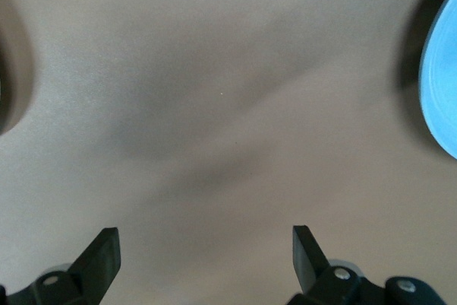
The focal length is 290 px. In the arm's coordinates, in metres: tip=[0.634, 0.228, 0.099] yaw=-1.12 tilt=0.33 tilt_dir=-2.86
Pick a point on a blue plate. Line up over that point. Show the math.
Blue plate: pixel (449, 92)
Going straight down, the gripper lands at: (219, 142)
Offset right in the image ≈ 0.176 m
Offset up in the image ≈ 0.049 m
Image right, in the arm's axes = (cos(yaw), sin(yaw)) = (cos(-1.12), sin(-1.12)) = (0.436, -0.900)
Image up, in the arm's axes = (-sin(yaw), cos(yaw)) = (0.900, 0.436)
Move = offset right * image right + offset up * image up = 0.176 * (0.436, -0.900) + 0.049 * (0.900, 0.436) = (0.121, -0.137) m
Goal = tip + move = (0.634, 0.228) + (0.121, -0.137) = (0.755, 0.091) m
Length of the move = sqrt(0.121^2 + (-0.137)^2) = 0.183 m
Already lined up (within 0.02 m)? 0.183 >= 0.02, so no
